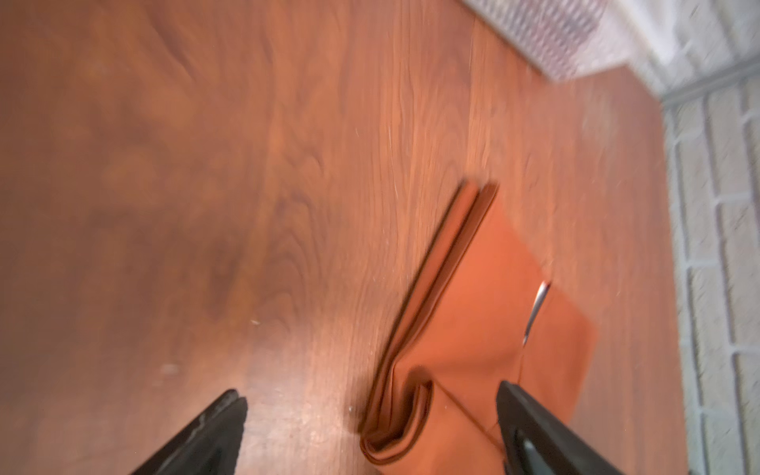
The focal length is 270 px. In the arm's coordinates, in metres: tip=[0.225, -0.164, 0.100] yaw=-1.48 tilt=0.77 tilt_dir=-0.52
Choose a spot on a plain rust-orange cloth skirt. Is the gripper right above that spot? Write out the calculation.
Plain rust-orange cloth skirt: at (455, 347)
Where the gripper would land: (306, 343)
Gap right in the image ≈ 0.125 m
Gap up in the image ≈ -0.014 m
Image right, in the arm's axes = (cos(yaw), sin(yaw)) = (cos(-1.48), sin(-1.48)) = (0.091, -0.996)
Image up, in the arm's axes = (-sin(yaw), cos(yaw)) = (0.996, 0.091)
Move = gap right · image right + gap up · image up = 0.125 · (0.091, -0.996) + (-0.014) · (0.996, 0.091) = (-0.003, -0.126) m
Goal = tip + move = (0.225, -0.164) + (-0.003, -0.126) = (0.222, -0.290) m
Length of the move = √((-0.003)² + (-0.126)²) = 0.126 m
Lined up (within 0.02 m)? 0.126 ≥ 0.02, so no
